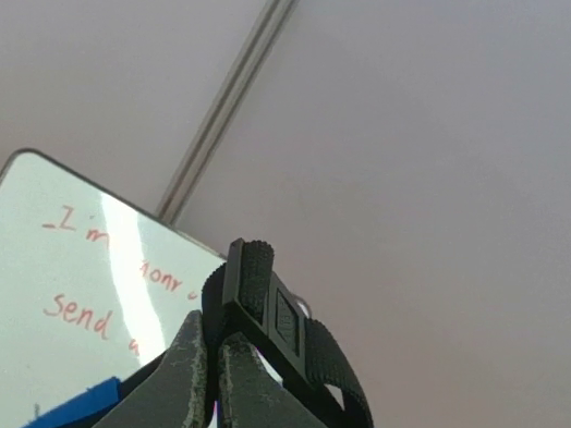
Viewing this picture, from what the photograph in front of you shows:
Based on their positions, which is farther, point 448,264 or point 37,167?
point 448,264

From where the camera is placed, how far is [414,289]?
37.84 inches

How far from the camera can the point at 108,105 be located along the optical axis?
0.921m

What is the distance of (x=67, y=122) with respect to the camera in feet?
2.903

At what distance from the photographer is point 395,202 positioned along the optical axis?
0.967 meters

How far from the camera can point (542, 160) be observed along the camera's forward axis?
85.6cm

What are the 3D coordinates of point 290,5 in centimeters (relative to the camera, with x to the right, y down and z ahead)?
(0.3, -29.4, 101.8)

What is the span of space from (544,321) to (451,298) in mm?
115

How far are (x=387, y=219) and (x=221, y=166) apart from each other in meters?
0.296

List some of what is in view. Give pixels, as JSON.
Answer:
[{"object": "black strap", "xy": [279, 319]}]

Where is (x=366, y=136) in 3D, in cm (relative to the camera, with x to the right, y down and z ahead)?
(10.7, -10.4, 98.1)

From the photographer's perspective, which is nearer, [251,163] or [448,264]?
[448,264]

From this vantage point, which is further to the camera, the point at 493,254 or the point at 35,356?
the point at 493,254

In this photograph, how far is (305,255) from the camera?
105.4cm

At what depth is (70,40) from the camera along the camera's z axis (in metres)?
0.801

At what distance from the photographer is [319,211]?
1032mm

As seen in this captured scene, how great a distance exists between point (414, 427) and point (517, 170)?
37.2cm

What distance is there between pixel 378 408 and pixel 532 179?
1.249ft
